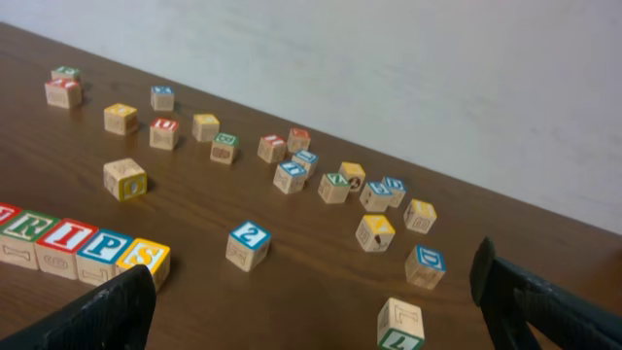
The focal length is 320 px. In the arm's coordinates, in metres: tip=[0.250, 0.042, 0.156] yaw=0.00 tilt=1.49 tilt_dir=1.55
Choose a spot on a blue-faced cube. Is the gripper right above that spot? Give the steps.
Blue-faced cube: at (249, 237)
Where the gripper would land: below the picture
Error right in the picture: about -0.023 m
Error up in the picture: about 0.160 m
Picture right, in the arm's axes = (cos(yaw), sin(yaw)) = (cos(0.00), sin(0.00)) = (1.000, 0.000)
Picture up, in the arm's axes = (-sin(yaw), cos(yaw)) = (0.000, 1.000)
Move = error right * picture right + error up * picture up = -0.023 * (1.000, 0.000) + 0.160 * (0.000, 1.000) = (-0.023, 0.160) m
Target = tip + move = (0.250, 0.042) + (-0.023, 0.160) = (0.227, 0.202) m
Length of the move = sqrt((-0.023)^2 + 0.160^2) = 0.162 m
Lined up (within 0.02 m)? 0.162 >= 0.02, so no
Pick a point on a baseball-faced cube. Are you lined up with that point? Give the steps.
Baseball-faced cube: at (98, 256)
Where the gripper would land: below the picture
Error right in the picture: about -0.129 m
Error up in the picture: about 0.108 m
Picture right, in the arm's axes = (cos(yaw), sin(yaw)) = (cos(0.00), sin(0.00)) = (1.000, 0.000)
Picture up, in the arm's axes = (-sin(yaw), cos(yaw)) = (0.000, 1.000)
Move = error right * picture right + error up * picture up = -0.129 * (1.000, 0.000) + 0.108 * (0.000, 1.000) = (-0.129, 0.108) m
Target = tip + move = (0.250, 0.042) + (-0.129, 0.108) = (0.121, 0.150) m
Length of the move = sqrt((-0.129)^2 + 0.108^2) = 0.168 m
Lined up (within 0.02 m)? 0.168 >= 0.02, so no
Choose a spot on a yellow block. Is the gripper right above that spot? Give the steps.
Yellow block: at (379, 224)
Where the gripper would land: below the picture
Error right in the picture: about 0.118 m
Error up in the picture: about 0.225 m
Picture right, in the arm's axes = (cos(yaw), sin(yaw)) = (cos(0.00), sin(0.00)) = (1.000, 0.000)
Picture up, in the arm's axes = (-sin(yaw), cos(yaw)) = (0.000, 1.000)
Move = error right * picture right + error up * picture up = 0.118 * (1.000, 0.000) + 0.225 * (0.000, 1.000) = (0.118, 0.225) m
Target = tip + move = (0.250, 0.042) + (0.118, 0.225) = (0.368, 0.267) m
Length of the move = sqrt(0.118^2 + 0.225^2) = 0.254 m
Lined up (within 0.02 m)? 0.254 >= 0.02, so no
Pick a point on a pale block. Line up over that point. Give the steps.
Pale block: at (400, 320)
Where the gripper would land: below the picture
Error right in the picture: about 0.114 m
Error up in the picture: about 0.102 m
Picture right, in the arm's axes = (cos(yaw), sin(yaw)) = (cos(0.00), sin(0.00)) = (1.000, 0.000)
Picture up, in the arm's axes = (-sin(yaw), cos(yaw)) = (0.000, 1.000)
Move = error right * picture right + error up * picture up = 0.114 * (1.000, 0.000) + 0.102 * (0.000, 1.000) = (0.114, 0.102) m
Target = tip + move = (0.250, 0.042) + (0.114, 0.102) = (0.364, 0.144) m
Length of the move = sqrt(0.114^2 + 0.102^2) = 0.153 m
Lined up before moving (within 0.02 m)? 0.153 >= 0.02, so no
